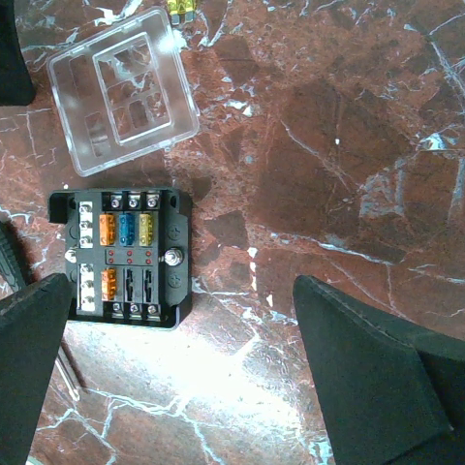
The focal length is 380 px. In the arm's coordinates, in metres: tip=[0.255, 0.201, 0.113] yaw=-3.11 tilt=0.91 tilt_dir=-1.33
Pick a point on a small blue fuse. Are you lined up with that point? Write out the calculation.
Small blue fuse: pixel (126, 218)
Where the gripper would land, going straight down: (215, 264)
Offset right in the image ≈ -0.049 m
Offset up in the image ≈ 0.030 m
Image right, in the arm's axes = (cos(yaw), sin(yaw)) = (cos(-3.11), sin(-3.11)) = (-1.000, -0.032)
Image up, in the arm's axes = (-sin(yaw), cos(yaw)) = (0.032, -1.000)
Move = offset right * image right + offset up * image up = -0.049 * (-1.000, -0.032) + 0.030 * (0.032, -1.000) = (0.050, -0.028) m
Target = tip + move = (0.255, 0.201) + (0.050, -0.028) = (0.305, 0.173) m
Length of the move = sqrt(0.050^2 + (-0.028)^2) = 0.057 m
Lined up (within 0.02 m)? 0.057 >= 0.02, so no
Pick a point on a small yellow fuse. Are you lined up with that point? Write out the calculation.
Small yellow fuse: pixel (107, 220)
Where the gripper would land, going straight down: (215, 264)
Offset right in the image ≈ -0.061 m
Offset up in the image ≈ 0.028 m
Image right, in the arm's axes = (cos(yaw), sin(yaw)) = (cos(-3.11), sin(-3.11)) = (-1.000, -0.032)
Image up, in the arm's axes = (-sin(yaw), cos(yaw)) = (0.032, -1.000)
Move = offset right * image right + offset up * image up = -0.061 * (-1.000, -0.032) + 0.028 * (0.032, -1.000) = (0.062, -0.026) m
Target = tip + move = (0.255, 0.201) + (0.062, -0.026) = (0.317, 0.175) m
Length of the move = sqrt(0.062^2 + (-0.026)^2) = 0.067 m
Lined up (within 0.02 m)? 0.067 >= 0.02, so no
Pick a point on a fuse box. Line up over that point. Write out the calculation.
Fuse box: pixel (130, 276)
Where the gripper would land, going straight down: (215, 264)
Offset right in the image ≈ -0.049 m
Offset up in the image ≈ -0.006 m
Image right, in the arm's axes = (cos(yaw), sin(yaw)) = (cos(-3.11), sin(-3.11)) = (-1.000, -0.032)
Image up, in the arm's axes = (-sin(yaw), cos(yaw)) = (0.032, -1.000)
Move = offset right * image right + offset up * image up = -0.049 * (-1.000, -0.032) + (-0.006) * (0.032, -1.000) = (0.049, 0.008) m
Target = tip + move = (0.255, 0.201) + (0.049, 0.008) = (0.304, 0.209) m
Length of the move = sqrt(0.049^2 + 0.008^2) = 0.050 m
Lined up before the move (within 0.02 m)? 0.050 >= 0.02, so no
